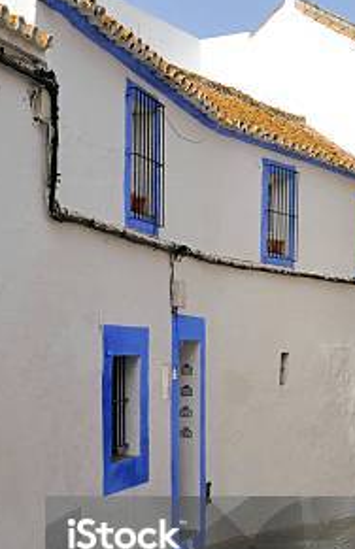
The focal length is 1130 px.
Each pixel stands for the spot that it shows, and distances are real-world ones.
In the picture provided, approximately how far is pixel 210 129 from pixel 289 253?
7.35 ft

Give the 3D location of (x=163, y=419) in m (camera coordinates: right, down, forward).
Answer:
(-0.13, 1.32, 10.20)

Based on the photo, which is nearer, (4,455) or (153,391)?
(4,455)

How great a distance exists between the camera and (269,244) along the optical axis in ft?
42.2

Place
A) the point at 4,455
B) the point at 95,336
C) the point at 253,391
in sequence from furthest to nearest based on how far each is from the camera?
the point at 253,391, the point at 95,336, the point at 4,455

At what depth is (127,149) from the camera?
9.56 metres

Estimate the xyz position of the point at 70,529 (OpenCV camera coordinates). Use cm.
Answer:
(-79, 188, 826)

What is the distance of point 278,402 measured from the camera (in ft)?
41.7

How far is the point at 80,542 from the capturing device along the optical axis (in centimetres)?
838

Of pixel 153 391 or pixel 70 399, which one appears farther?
pixel 153 391

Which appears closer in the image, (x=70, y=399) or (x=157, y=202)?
(x=70, y=399)

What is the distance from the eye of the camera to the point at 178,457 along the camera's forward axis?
34.9ft

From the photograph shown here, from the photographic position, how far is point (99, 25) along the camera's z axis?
8777mm

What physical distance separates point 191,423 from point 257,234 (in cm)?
260

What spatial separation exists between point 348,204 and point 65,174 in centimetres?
712

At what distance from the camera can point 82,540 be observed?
8.42m

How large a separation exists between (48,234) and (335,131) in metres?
9.68

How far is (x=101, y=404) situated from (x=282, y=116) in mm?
8731

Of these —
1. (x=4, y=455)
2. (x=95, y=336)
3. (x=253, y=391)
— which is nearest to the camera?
(x=4, y=455)

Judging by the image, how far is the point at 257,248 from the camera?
12537 millimetres

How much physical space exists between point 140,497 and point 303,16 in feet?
33.0

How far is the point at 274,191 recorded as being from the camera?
517 inches

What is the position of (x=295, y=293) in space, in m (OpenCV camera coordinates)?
(1.37, 0.22, 13.20)
